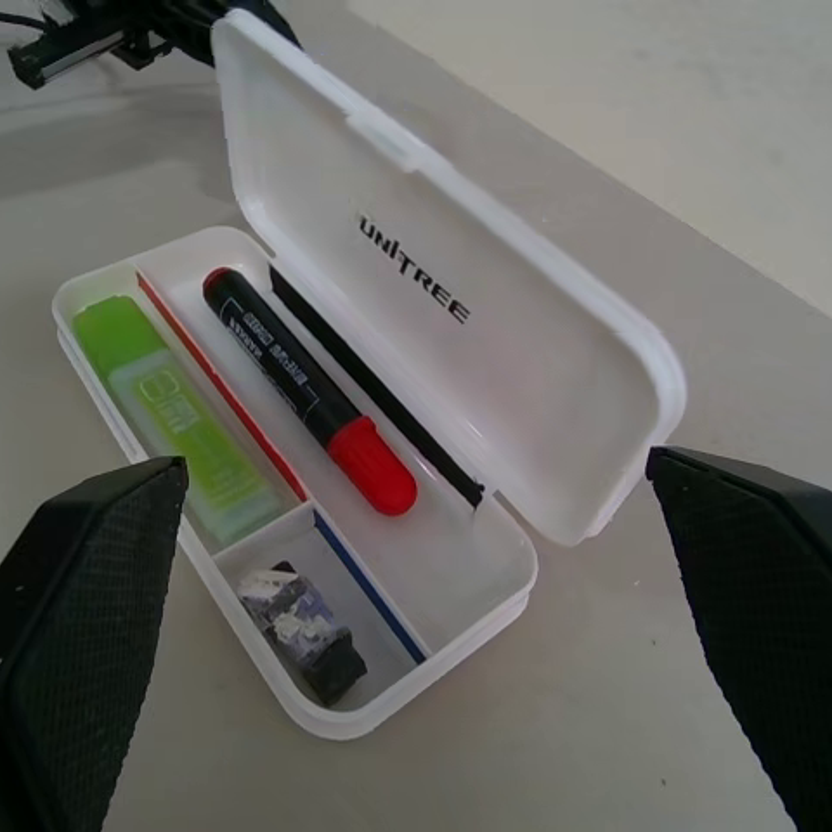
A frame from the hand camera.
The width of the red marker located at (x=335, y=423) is 0.018 m.
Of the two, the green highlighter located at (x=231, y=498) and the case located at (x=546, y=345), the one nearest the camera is the case.
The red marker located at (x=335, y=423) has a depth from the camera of 0.252 m.
